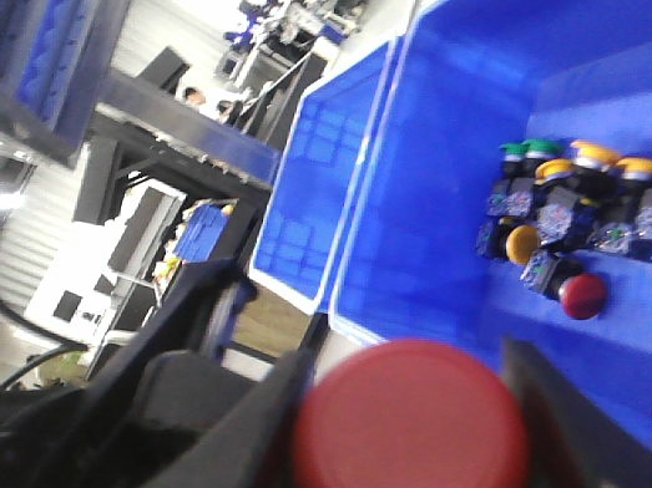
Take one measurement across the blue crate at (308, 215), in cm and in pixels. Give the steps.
True size ≈ 31.8 cm
Edges: (285, 298), (351, 65)
Apparent size = √((351 − 285)² + (298 − 65)²) = 242 px
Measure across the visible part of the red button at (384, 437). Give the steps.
True size ≈ 3.6 cm
Edges: (293, 437), (526, 437)
Apparent size = 526 − 293 = 233 px
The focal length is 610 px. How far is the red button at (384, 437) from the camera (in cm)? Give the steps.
Distance from the camera = focal length × true size ÷ apparent size = 610 × 3.6 ÷ 233 = 9.4 cm
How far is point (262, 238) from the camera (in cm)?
101.0
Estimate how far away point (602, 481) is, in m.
0.070
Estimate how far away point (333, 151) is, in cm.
105.1
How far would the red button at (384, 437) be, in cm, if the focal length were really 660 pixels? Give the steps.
Distance from the camera = focal length × true size ÷ apparent size = 660 × 3.6 ÷ 233 = 10.2 cm
